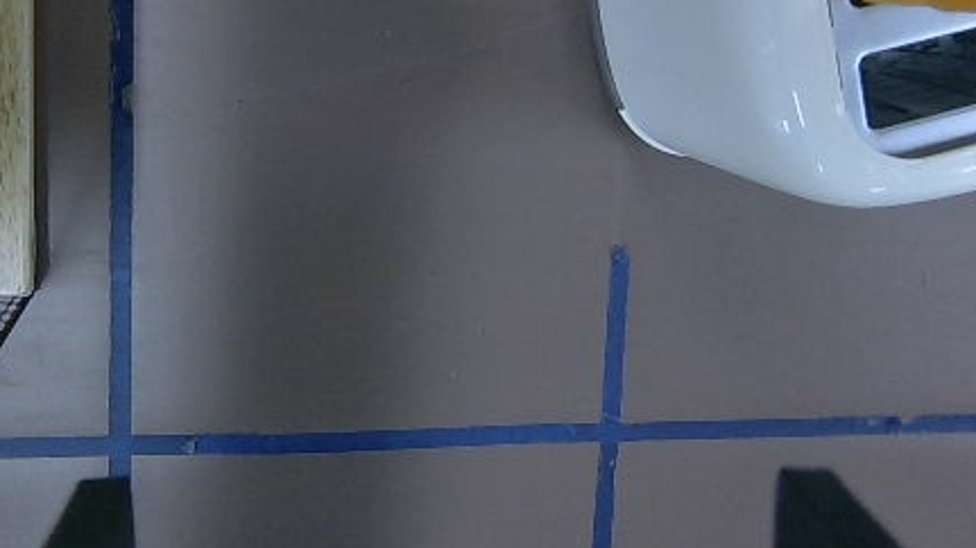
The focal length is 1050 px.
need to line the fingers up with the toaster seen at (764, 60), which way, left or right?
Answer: Should be right.
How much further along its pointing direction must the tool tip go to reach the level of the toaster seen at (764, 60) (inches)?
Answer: 7.4 inches forward.
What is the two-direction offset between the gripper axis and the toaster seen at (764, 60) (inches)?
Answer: It's 4.6 inches right and 2.2 inches up.
